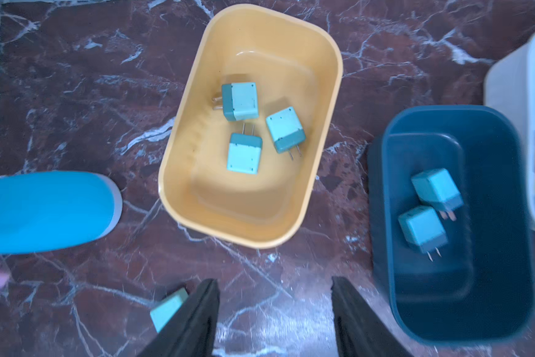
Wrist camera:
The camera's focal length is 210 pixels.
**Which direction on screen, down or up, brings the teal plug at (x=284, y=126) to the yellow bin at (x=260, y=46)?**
up

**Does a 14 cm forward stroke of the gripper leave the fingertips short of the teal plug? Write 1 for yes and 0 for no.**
1

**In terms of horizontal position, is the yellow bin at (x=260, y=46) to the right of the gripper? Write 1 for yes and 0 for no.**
0

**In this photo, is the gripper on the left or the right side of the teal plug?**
left

